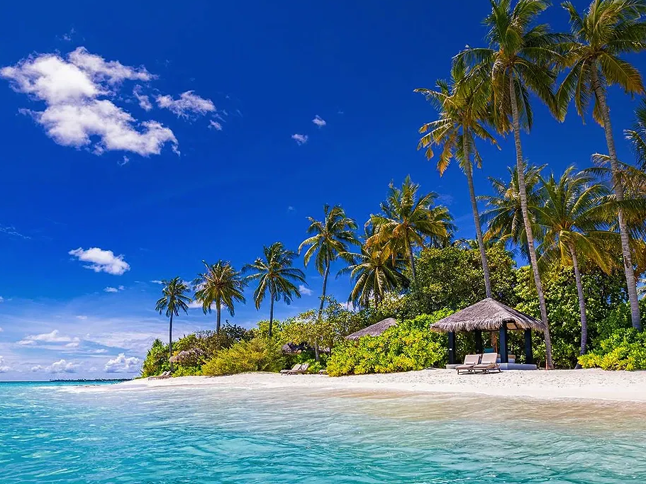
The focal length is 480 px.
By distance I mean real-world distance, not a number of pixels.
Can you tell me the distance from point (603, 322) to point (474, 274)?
8.11 meters

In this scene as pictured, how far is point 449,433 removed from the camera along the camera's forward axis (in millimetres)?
7997

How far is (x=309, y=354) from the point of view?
3339 cm

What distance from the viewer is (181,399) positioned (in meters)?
18.1

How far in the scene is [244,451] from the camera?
288 inches

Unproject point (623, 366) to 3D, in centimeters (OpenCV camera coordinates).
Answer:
(964, 398, 1571)

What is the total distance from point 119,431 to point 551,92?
801 inches

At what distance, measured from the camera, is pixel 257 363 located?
3161 cm

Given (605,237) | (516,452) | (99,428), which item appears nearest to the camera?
(516,452)

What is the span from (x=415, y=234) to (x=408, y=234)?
1.48ft

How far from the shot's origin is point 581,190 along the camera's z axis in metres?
23.9

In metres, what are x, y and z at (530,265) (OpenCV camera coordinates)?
(10.21, 1.15, 23.89)

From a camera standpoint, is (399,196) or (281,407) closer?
(281,407)

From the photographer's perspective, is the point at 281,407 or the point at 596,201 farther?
the point at 596,201

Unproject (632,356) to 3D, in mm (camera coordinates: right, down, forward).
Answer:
(9791, 3614, 15511)

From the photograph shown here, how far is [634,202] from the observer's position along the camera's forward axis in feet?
56.3

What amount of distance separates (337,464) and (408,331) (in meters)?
17.5

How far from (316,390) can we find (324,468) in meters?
13.3

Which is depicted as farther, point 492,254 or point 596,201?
point 492,254

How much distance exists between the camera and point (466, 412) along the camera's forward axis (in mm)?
10527

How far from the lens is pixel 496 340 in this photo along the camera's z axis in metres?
22.7

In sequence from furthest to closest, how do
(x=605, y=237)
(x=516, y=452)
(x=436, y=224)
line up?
(x=436, y=224), (x=605, y=237), (x=516, y=452)

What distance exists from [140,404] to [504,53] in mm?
19640
